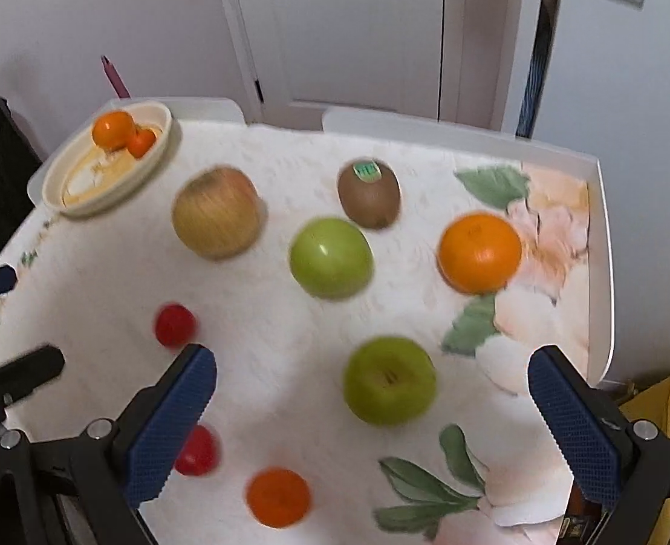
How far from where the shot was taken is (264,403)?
0.741 feet

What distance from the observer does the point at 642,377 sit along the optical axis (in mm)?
696

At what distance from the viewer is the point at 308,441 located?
21.0 cm

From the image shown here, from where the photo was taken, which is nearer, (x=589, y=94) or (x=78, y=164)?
(x=589, y=94)

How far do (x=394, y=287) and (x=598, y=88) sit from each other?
28.9cm

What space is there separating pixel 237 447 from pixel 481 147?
31.1cm

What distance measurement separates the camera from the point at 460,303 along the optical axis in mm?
247

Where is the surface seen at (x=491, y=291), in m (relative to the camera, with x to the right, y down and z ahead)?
(0.111, 0.015, 0.247)

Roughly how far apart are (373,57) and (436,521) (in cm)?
127.7

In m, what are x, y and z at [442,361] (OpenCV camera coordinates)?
(0.068, 0.058, 0.226)

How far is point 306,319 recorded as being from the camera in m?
0.26

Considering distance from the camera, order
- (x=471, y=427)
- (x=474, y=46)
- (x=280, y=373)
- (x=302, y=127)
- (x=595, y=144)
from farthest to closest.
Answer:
(x=302, y=127) > (x=474, y=46) > (x=595, y=144) > (x=280, y=373) > (x=471, y=427)

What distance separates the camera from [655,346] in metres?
0.57

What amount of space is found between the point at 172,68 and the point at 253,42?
0.36 meters

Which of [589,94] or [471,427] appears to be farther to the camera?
[589,94]

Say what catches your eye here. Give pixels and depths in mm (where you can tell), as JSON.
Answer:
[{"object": "table", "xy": [604, 267], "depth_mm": 206}, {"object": "cream bowl", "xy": [66, 201]}, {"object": "yellowish apple", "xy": [216, 214], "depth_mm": 251}, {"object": "kiwi", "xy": [370, 193], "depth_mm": 272}]

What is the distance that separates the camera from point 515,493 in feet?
0.56

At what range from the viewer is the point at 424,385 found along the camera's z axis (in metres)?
0.18
